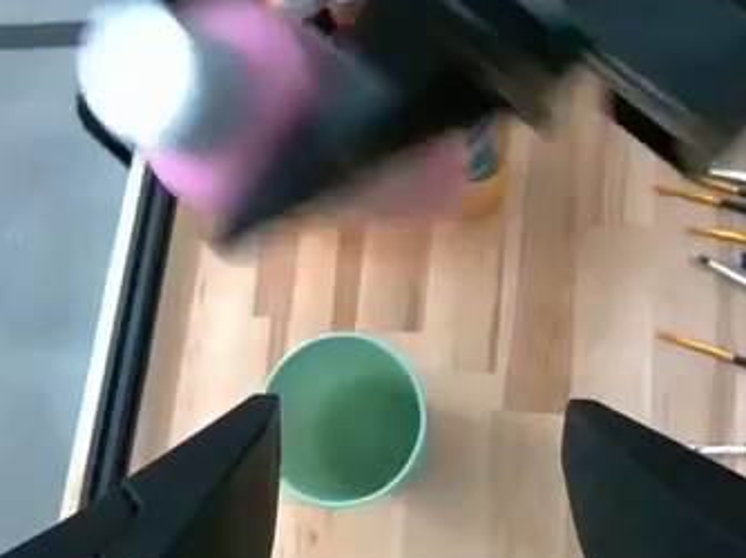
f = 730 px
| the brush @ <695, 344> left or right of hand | Right. |
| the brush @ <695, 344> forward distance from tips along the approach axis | 0.286 metres. |
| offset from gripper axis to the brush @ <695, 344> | Right: 0.180 metres, then down: 0.099 metres. |
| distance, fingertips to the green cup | 0.286 metres. |
